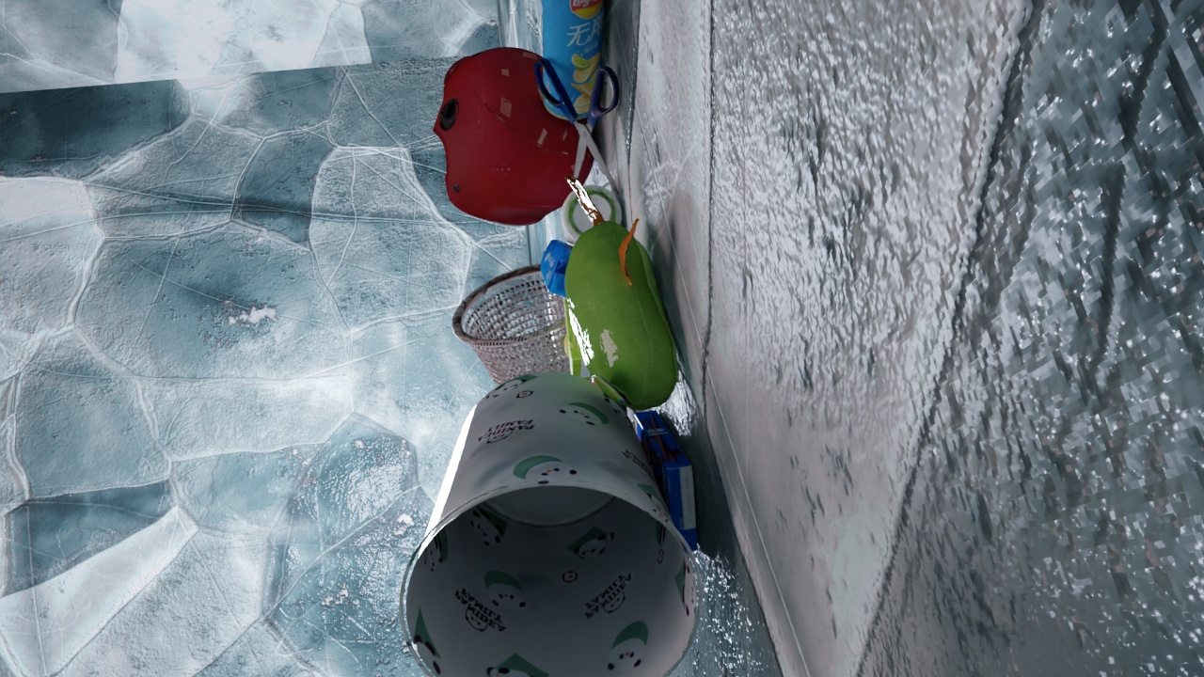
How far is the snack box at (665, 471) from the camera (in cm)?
84.1
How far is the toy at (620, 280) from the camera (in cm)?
81.1
